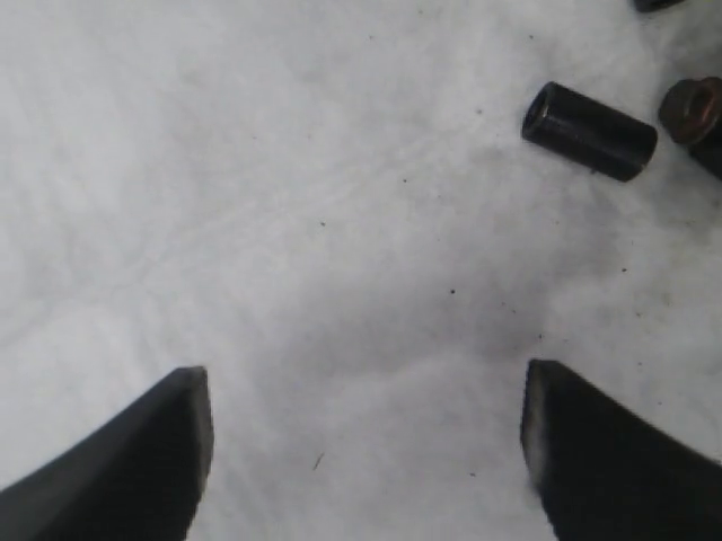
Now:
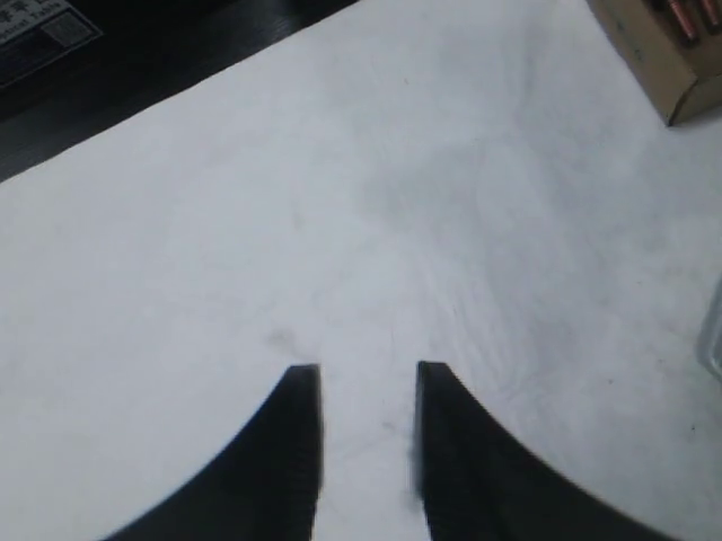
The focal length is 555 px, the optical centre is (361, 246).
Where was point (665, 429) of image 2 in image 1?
[433, 266]
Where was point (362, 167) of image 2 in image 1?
out of view
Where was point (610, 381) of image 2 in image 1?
[347, 193]
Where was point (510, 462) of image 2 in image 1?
on the gripper
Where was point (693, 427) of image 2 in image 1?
[476, 257]
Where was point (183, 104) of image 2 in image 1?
out of view
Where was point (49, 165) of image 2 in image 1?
out of view
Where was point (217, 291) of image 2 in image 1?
out of view
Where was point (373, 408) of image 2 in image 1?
out of view
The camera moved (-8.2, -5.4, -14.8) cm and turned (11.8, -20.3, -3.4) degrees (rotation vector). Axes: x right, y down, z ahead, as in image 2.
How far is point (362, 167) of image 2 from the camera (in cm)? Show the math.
Match in image 1: out of view, so can't triangulate
Depth ~ 37.4 cm
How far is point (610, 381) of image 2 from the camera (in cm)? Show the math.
Match in image 1: (347, 193)
Lens distortion: small
With the camera's turn undone = (347, 193) rotated by (-11.8, 20.3, 3.4) degrees = (551, 315)
Parallax in y = 315 - 381 = -66 px
Pixels from centre = 315 - 246 = 69 px
Depth = (focal length * move down - pixels from centre * move ahead) / parallax = (555 * (-5.4) - 69 * (-14.8)) / (-66) = (-2997 - (-1021.2)) / (-66) = -1975.8 / (-66) = 29.9 cm
